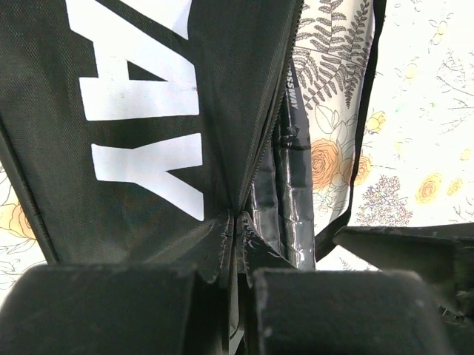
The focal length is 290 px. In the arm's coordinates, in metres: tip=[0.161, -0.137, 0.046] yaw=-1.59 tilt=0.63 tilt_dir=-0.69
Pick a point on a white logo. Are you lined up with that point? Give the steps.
White logo: pixel (112, 97)
Spot straight below the gripper: (231, 214)
Error right in the image ≈ -0.049 m
Error up in the image ≈ 0.058 m
Image right, in the arm's axes = (cos(yaw), sin(yaw)) = (cos(-1.59), sin(-1.59)) = (-0.019, -1.000)
Image up, in the arm's axes = (-sin(yaw), cos(yaw)) = (1.000, -0.019)
Move = error right · image right + error up · image up = -0.049 · (-0.019, -1.000) + 0.058 · (1.000, -0.019) = (0.059, 0.048) m
New position = tip + move = (0.161, -0.137) + (0.059, 0.048) = (0.220, -0.089) m
Length of the move = √(0.059² + 0.048²) = 0.076 m
Lined up (within 0.02 m)? 0.076 ≥ 0.02, so no
